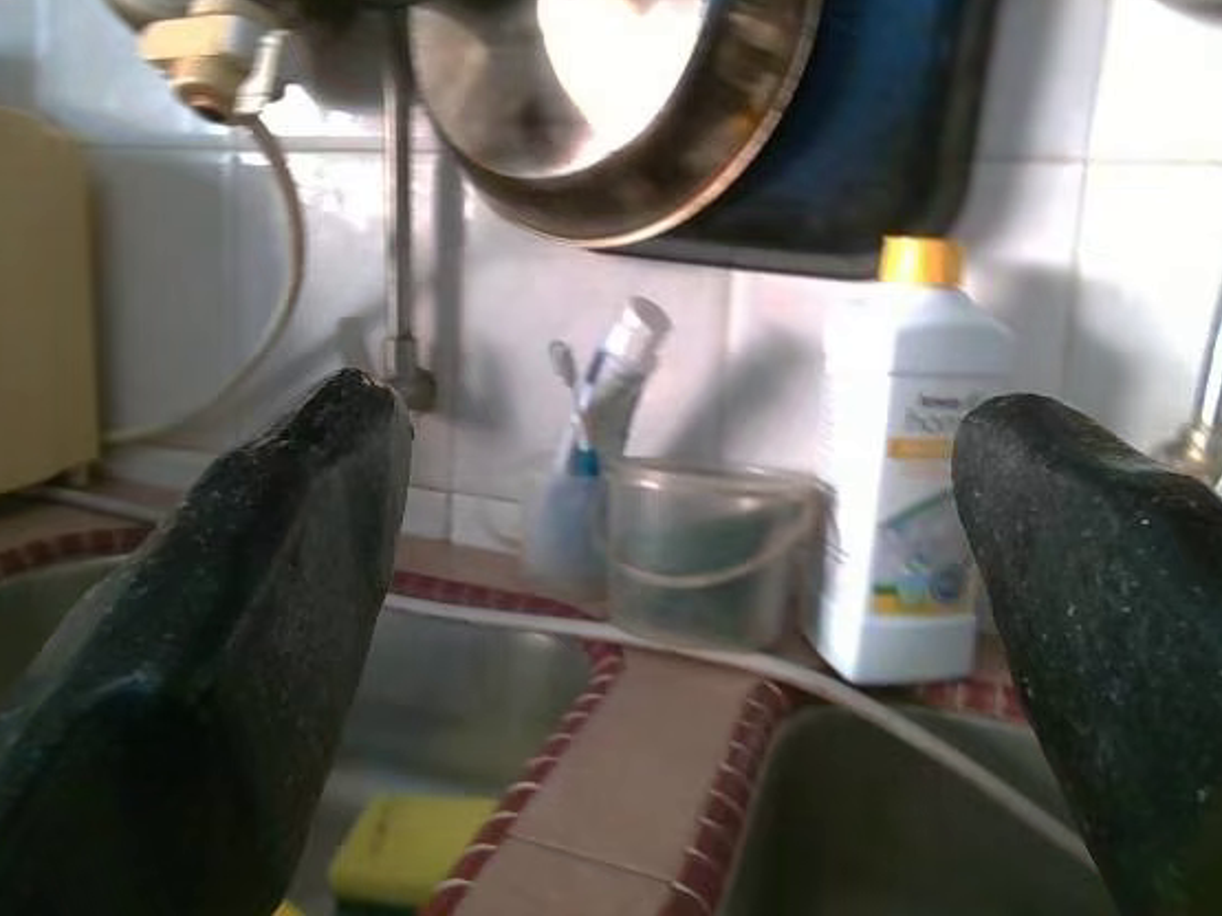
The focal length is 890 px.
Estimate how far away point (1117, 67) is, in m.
0.471
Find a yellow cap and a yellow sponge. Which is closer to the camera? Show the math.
Yellow cap: at (910, 260), depth ≈ 45.1 cm
Yellow sponge: at (408, 840), depth ≈ 51.3 cm
Depths: 45.1 < 51.3
Answer: yellow cap
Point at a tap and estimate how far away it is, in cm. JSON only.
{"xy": [1214, 448], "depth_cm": 44.5}
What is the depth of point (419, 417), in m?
0.635
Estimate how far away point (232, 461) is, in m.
0.074
